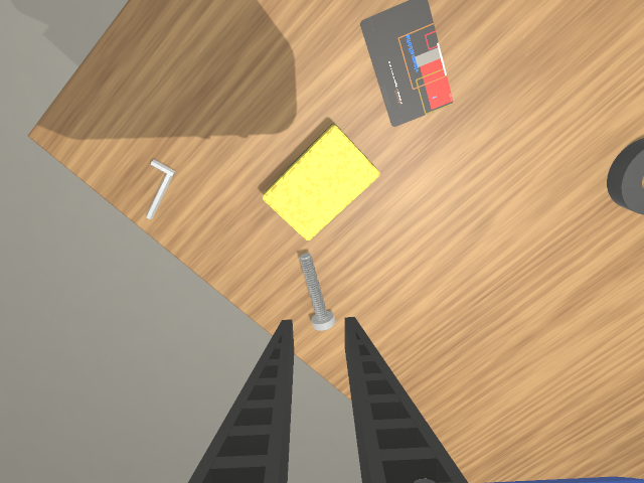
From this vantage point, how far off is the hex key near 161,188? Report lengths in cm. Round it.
I'd say 36 cm.
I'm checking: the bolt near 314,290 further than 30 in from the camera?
No
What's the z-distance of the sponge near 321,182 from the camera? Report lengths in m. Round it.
It's 0.34 m away.
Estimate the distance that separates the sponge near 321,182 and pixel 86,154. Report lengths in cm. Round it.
Roughly 21 cm in a straight line.
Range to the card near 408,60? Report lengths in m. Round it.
The camera is 0.33 m from the card near 408,60.
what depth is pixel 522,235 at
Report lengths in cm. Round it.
Approximately 38 cm.
